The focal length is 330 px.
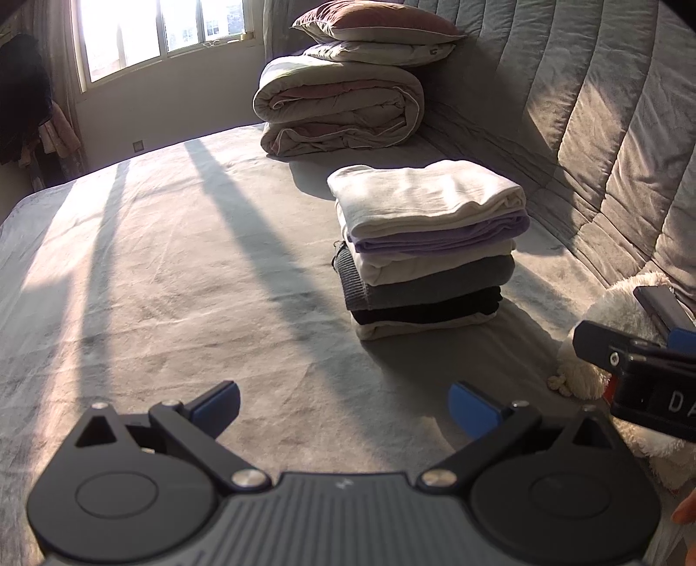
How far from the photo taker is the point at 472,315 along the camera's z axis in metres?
0.372

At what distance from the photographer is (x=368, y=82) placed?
2.553 feet

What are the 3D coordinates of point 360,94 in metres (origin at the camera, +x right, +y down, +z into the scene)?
(0.049, -0.613, 0.798)

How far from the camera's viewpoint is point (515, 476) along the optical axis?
0.056 m

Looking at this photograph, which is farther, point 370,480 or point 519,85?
point 519,85

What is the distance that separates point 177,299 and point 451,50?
1025 mm

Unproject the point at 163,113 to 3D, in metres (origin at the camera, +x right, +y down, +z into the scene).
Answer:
(-1.326, -1.419, 1.822)

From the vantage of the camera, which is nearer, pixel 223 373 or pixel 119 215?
pixel 223 373

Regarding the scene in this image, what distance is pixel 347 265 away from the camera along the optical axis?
0.361 meters

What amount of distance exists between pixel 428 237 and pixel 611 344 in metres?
0.202

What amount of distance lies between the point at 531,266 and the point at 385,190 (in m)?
0.319

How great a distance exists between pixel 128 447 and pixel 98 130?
109.39 inches

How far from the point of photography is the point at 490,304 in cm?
36.5

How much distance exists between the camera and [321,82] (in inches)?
29.90

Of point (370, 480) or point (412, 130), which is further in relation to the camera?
point (412, 130)

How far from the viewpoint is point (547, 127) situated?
0.514m

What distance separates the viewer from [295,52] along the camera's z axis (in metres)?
1.667
